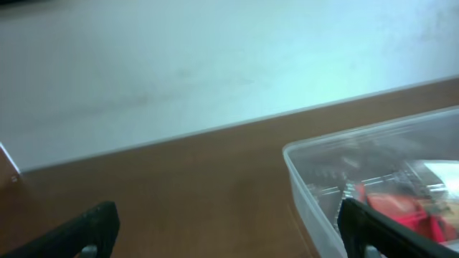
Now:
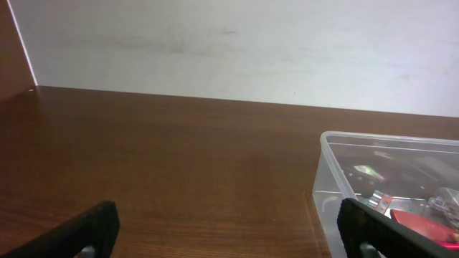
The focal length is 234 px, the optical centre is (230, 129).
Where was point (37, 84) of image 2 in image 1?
[20, 171]
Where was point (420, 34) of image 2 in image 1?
[351, 26]
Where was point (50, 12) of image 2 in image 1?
[15, 103]
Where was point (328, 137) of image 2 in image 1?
[290, 153]
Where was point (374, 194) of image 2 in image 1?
[347, 188]
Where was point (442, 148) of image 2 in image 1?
[388, 131]
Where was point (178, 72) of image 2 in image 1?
[150, 121]
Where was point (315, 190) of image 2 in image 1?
[296, 201]
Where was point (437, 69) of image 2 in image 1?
[377, 50]
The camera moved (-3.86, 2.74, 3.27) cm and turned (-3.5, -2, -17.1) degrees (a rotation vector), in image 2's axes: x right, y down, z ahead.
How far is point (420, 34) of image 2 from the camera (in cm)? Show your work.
In image 1: (351, 26)
Lens distortion: small
With the camera's turn undone = (351, 26) rotated by (3.5, 2, 17.1) degrees = (393, 50)
Disparity in x = 393 − 420 = -27 px
Pixels from centre = 393 − 230 = 163 px
Depth = (focal length × move right − pixels from centre × move ahead) ÷ disparity = (234 × (-3.86) − 163 × 3.27) ÷ (-27) = (-903.24 − 533.01) ÷ (-27) = -1436.25 ÷ (-27) = 53.2 cm
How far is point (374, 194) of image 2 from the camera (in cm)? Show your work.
In image 1: (347, 188)
Lens distortion: small
With the camera's turn undone = (347, 188) rotated by (3.5, 2, 17.1) degrees = (335, 207)
Disparity in x = 335 − 374 = -39 px
Pixels from centre = 335 − 230 = 105 px
Depth = (focal length × move right − pixels from centre × move ahead) ÷ disparity = (234 × (-3.86) − 105 × 3.27) ÷ (-39) = (-903.24 − 343.35) ÷ (-39) = -1246.59 ÷ (-39) = 32.0 cm
